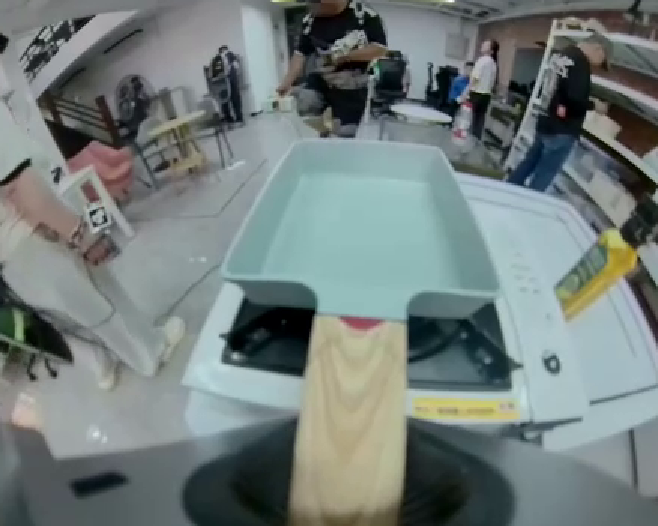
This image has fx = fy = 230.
Question: Compute the depth of the stove seen at [469, 356] in camera coordinates. Answer in inches.
Answer: 5.3

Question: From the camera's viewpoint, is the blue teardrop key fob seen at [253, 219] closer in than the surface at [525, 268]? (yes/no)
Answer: Blue teardrop key fob not visible

Question: What's the distance to the surface at [283, 371] from the camera position (inches)?
Answer: 5.5

